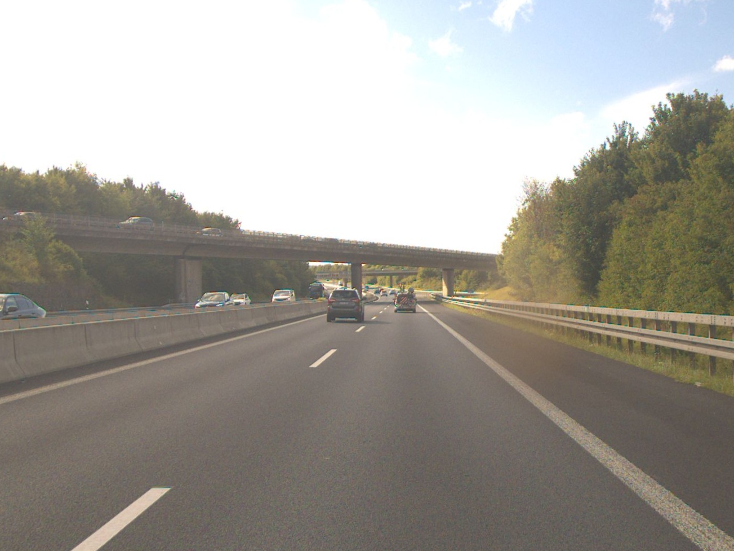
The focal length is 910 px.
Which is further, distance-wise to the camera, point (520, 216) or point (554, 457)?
point (520, 216)

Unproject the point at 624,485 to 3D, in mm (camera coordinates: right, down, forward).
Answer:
(2105, 1639, 7302)

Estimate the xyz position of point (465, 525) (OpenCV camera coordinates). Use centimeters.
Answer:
(67, 162, 613)

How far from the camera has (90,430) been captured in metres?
10.5

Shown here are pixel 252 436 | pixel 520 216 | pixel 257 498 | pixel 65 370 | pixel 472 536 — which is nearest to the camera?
pixel 472 536

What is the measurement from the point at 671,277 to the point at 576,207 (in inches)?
558

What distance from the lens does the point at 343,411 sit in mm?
12293

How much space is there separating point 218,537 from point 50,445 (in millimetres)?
4198

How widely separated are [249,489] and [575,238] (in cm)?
3951

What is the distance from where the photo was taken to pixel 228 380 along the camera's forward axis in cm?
1624

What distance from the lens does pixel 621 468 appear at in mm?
8047

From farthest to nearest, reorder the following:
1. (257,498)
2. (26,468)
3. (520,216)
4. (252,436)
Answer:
(520,216) → (252,436) → (26,468) → (257,498)

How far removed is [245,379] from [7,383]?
3.90 m

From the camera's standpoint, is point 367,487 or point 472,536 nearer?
point 472,536

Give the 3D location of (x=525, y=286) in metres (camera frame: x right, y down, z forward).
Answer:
(12.16, 0.80, 69.03)

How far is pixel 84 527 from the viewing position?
19.9ft

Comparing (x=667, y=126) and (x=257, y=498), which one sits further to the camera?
(x=667, y=126)

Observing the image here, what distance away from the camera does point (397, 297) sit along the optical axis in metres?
73.0

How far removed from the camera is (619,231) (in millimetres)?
39604

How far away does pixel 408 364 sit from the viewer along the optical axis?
19909mm

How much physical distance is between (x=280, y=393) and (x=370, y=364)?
19.3ft

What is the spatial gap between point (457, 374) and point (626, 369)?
13.2 feet

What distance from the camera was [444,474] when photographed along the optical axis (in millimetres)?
7880
